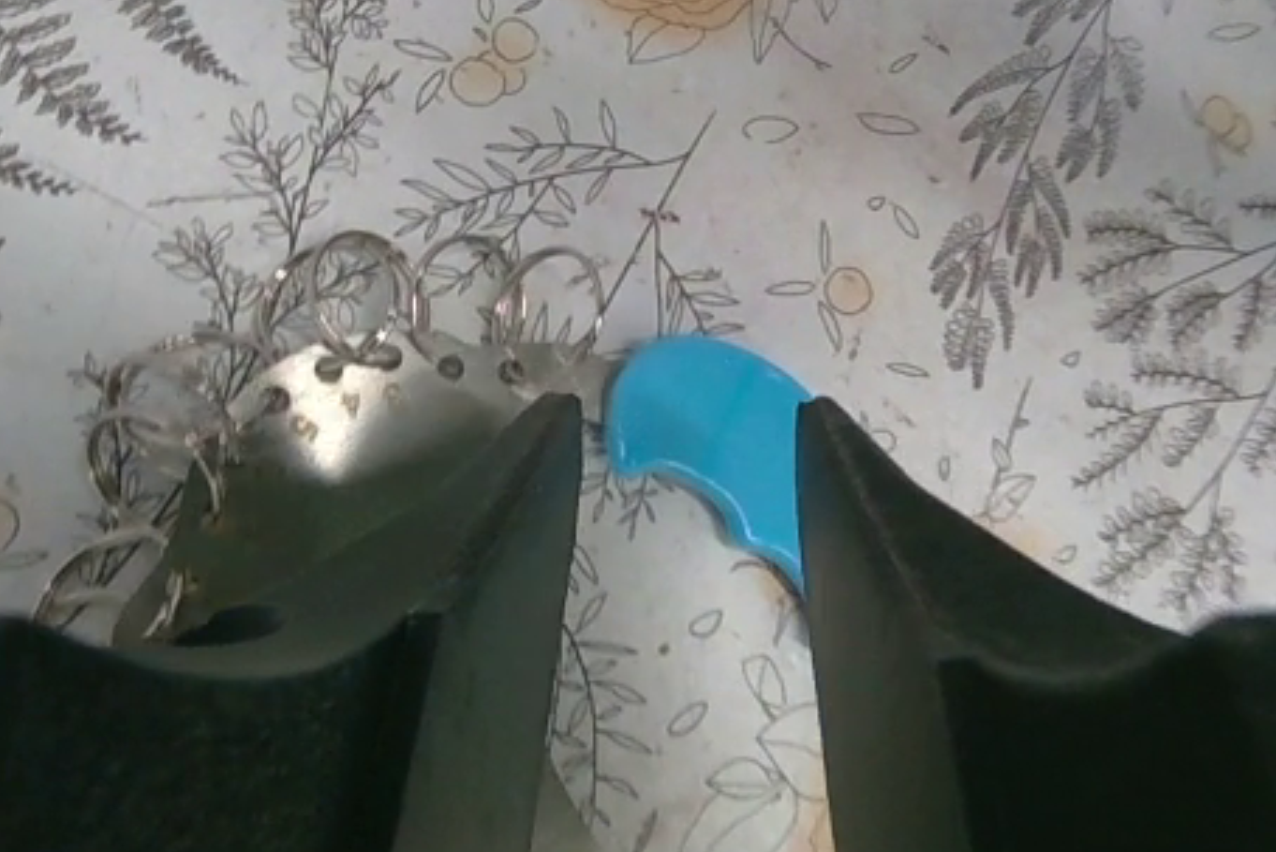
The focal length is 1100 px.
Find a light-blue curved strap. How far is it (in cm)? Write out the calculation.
Pixel: (698, 411)
Edge pixels: (702, 493), (783, 375)
Apparent size = sqrt((783 - 702)**2 + (493 - 375)**2) = 143 px
True size ~ 2.5 cm
Distance = focal length * true size / apparent size = 1100 * 2.5 / 143 = 19.2 cm
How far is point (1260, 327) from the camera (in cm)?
22.9
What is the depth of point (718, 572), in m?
0.186
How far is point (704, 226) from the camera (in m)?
0.198
